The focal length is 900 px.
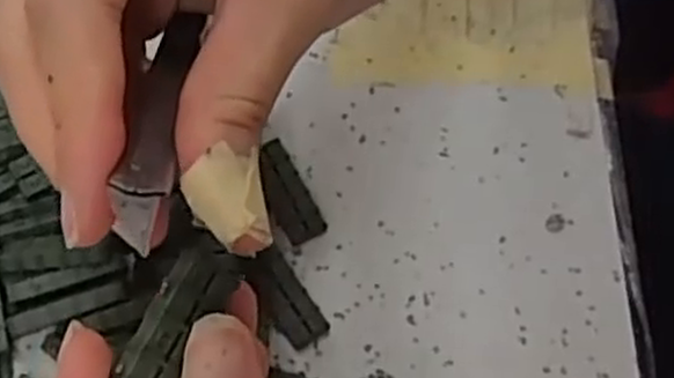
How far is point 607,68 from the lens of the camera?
305mm

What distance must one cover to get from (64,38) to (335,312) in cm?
13.5

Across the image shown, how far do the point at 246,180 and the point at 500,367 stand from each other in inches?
5.04

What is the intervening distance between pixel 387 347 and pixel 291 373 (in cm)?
2.9

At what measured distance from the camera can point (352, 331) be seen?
259 millimetres

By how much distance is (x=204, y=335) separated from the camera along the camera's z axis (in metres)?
0.15

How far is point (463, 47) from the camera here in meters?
0.29

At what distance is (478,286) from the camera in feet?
0.87

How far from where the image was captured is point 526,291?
26.7 centimetres

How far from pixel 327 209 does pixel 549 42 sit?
0.301 ft

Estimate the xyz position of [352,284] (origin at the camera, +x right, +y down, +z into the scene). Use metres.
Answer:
(0.004, 0.028, 0.264)

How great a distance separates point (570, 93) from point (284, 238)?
103 millimetres

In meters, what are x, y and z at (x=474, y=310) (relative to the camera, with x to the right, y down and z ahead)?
(0.039, 0.034, 0.263)

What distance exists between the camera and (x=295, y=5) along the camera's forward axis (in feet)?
0.54

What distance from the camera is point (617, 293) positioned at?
0.27 meters

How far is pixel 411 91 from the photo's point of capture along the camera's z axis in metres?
0.28

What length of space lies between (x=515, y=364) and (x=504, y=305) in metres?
0.02

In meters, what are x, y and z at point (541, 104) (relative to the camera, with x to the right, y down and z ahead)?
(0.064, -0.027, 0.288)
